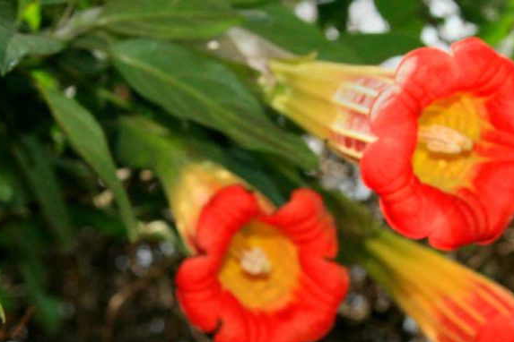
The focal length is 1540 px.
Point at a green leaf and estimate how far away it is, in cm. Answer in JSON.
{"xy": [206, 97], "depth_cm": 38.9}
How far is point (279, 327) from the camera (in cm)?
41.1
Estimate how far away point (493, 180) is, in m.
0.372
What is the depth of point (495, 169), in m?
0.373
